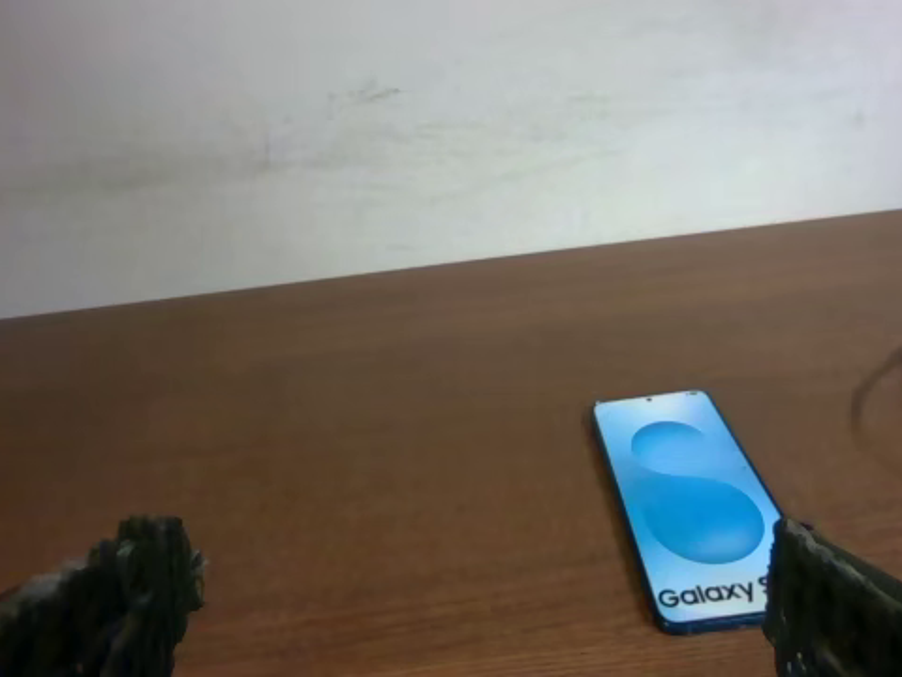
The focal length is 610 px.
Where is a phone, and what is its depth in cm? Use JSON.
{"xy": [701, 510], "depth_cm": 31.1}
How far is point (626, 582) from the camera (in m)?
0.286
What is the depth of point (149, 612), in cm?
8.5
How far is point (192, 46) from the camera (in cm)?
51.3
